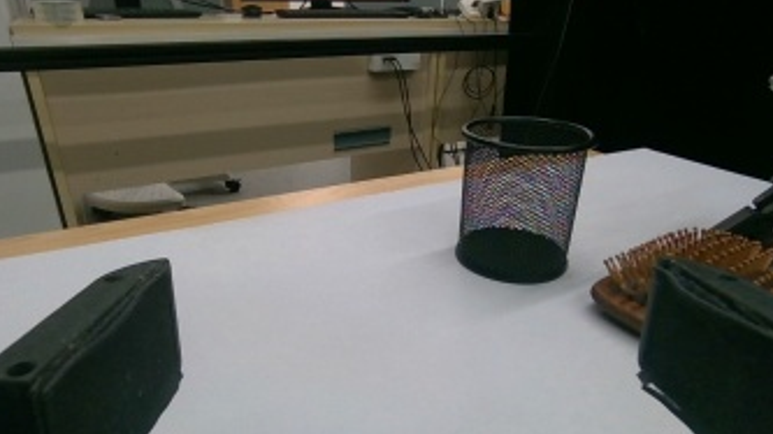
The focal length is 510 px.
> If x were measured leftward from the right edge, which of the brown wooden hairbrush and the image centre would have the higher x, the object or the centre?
the centre
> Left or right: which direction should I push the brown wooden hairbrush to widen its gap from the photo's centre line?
right
